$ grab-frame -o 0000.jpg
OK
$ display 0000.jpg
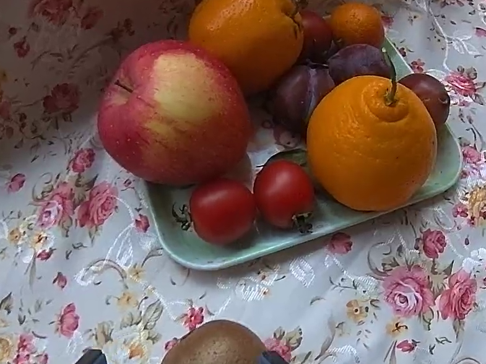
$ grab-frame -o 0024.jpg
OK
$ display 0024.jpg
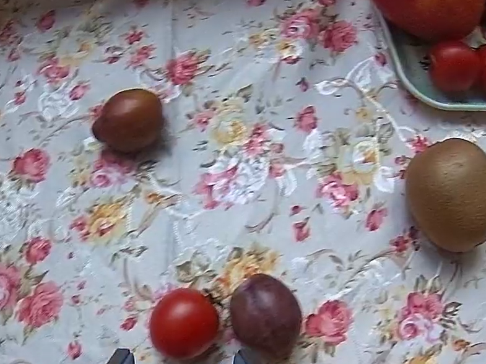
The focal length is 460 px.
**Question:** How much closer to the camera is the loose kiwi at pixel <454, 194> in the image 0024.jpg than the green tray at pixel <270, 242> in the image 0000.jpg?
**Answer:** 0.044 meters

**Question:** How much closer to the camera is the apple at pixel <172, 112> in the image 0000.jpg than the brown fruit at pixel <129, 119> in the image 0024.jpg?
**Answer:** 0.043 meters

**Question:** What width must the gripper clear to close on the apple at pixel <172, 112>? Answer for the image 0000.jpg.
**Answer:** Approximately 0.075 meters

